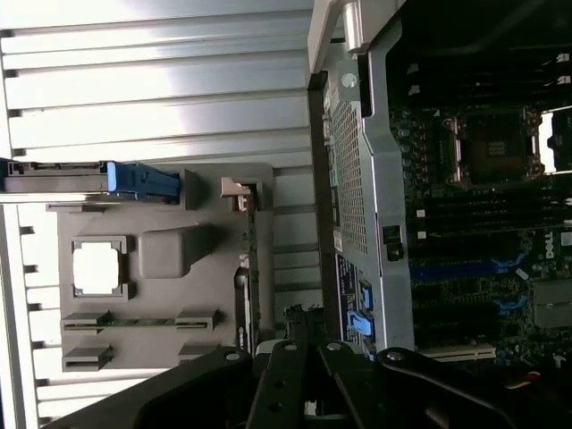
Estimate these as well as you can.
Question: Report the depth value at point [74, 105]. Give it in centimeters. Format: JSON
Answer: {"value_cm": 36}

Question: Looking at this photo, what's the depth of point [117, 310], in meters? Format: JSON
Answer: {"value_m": 0.35}

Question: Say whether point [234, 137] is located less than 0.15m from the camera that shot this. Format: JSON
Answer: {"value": false}

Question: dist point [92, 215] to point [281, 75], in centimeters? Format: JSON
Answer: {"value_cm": 24}

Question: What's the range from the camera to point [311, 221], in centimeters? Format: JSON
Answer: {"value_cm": 36}

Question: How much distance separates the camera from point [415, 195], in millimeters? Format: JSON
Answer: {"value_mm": 342}

